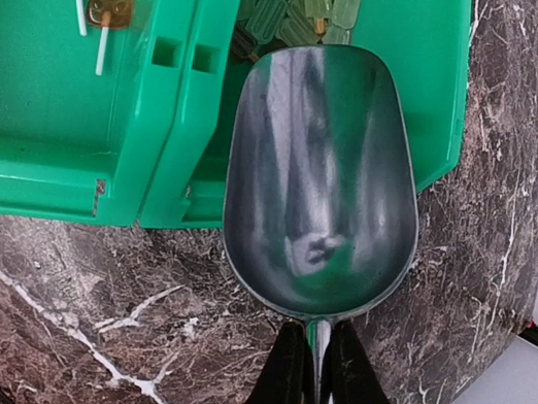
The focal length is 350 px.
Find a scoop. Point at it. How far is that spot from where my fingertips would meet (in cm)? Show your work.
Where the fingertips would meet: pixel (316, 336), depth ≈ 9.4 cm
Scoop: pixel (321, 223), depth ≈ 9.6 cm
Ahead = object depth − fingertip depth = 9.6 − 9.4 = 0.2 cm
Right of the fingertips ≈ 0.1 cm
Down from the fingertips ≈ -3.4 cm
Distance = √(ahead² + right² + down²) = √(0.2² + 0.1² + (-3.4)²) = 3.4 cm
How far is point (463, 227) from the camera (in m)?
0.363
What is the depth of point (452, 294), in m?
0.385
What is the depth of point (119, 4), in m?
0.121
